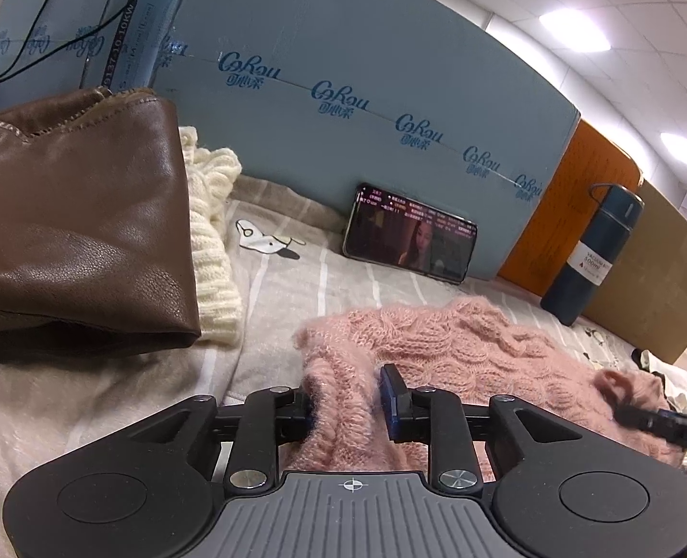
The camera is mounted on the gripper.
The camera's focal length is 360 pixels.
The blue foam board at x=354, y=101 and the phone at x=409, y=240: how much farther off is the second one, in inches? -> 3
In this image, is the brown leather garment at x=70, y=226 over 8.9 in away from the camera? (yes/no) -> No.
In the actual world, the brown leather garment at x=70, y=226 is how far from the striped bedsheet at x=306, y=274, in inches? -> 7
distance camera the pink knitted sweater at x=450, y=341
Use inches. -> 7
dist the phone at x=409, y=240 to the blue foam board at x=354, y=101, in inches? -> 6
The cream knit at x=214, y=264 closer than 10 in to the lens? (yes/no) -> Yes.
